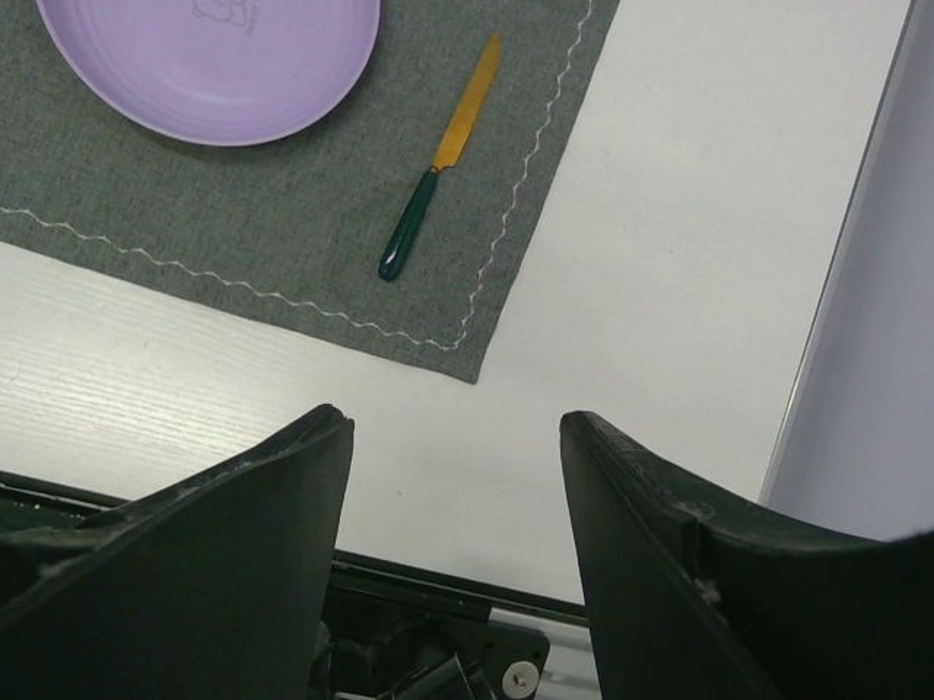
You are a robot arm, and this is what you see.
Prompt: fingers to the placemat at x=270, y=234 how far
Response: About 11.1 inches.

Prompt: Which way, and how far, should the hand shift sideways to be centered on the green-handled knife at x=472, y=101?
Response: 0.3 inches to the right.

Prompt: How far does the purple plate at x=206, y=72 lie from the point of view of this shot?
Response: About 14.4 inches.

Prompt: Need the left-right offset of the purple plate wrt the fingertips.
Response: 6.5 inches to the left.

